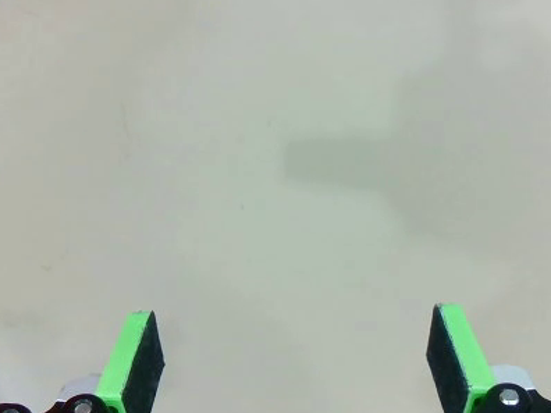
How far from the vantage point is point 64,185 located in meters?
0.370

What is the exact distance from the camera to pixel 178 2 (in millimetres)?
325

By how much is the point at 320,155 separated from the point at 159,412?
25.5 centimetres

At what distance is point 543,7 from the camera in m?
0.279

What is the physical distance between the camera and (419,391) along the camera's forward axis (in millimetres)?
349

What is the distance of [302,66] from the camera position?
0.318 m

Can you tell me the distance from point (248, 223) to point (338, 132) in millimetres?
88

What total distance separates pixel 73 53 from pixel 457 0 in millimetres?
277

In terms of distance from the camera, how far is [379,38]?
1.001 ft

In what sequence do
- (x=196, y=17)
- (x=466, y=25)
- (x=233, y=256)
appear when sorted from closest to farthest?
(x=466, y=25)
(x=196, y=17)
(x=233, y=256)

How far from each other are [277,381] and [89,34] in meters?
0.296

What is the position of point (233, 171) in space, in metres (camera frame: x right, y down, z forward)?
(-0.029, -0.024, 0.341)

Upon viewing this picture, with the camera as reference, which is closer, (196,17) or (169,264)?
(196,17)

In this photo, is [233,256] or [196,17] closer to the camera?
[196,17]

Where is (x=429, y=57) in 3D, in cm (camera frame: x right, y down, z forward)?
(9.8, -9.4, 30.2)

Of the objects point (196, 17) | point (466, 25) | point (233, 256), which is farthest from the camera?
point (233, 256)

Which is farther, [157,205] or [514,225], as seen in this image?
[157,205]

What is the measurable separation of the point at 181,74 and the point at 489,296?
0.864 feet

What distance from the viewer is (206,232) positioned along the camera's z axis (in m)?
0.354

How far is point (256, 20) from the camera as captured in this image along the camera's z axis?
318 millimetres

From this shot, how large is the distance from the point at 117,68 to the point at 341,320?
24.1cm

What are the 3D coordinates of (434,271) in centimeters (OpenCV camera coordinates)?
(10.8, 4.5, 32.9)

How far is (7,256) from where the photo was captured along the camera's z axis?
1.299 feet
